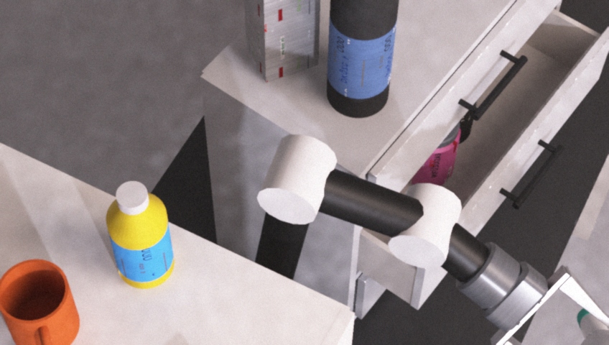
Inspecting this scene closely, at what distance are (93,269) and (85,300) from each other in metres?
0.036

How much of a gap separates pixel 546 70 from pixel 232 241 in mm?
538

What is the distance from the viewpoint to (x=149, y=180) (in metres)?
2.990

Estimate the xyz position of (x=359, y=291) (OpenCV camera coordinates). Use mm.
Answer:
(77, 166, 1751)

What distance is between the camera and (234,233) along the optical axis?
1.828 metres

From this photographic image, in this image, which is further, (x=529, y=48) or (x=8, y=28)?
(x=8, y=28)

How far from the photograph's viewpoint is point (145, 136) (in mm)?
3058

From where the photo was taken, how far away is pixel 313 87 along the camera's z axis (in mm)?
1537

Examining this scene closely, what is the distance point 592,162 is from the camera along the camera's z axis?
1986 mm

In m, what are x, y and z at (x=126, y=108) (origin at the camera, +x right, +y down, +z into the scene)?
(-0.440, -0.159, 3.103)

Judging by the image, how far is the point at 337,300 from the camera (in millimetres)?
1761

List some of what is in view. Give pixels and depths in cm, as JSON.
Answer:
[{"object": "bottle", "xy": [140, 236], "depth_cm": 120.6}]

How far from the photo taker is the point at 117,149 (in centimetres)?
303.6

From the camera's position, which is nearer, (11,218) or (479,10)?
(11,218)

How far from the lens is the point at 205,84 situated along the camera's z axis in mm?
1550

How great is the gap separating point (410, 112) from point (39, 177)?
45.1 centimetres

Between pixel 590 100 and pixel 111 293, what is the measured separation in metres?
1.043

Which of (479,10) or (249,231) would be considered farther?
(249,231)
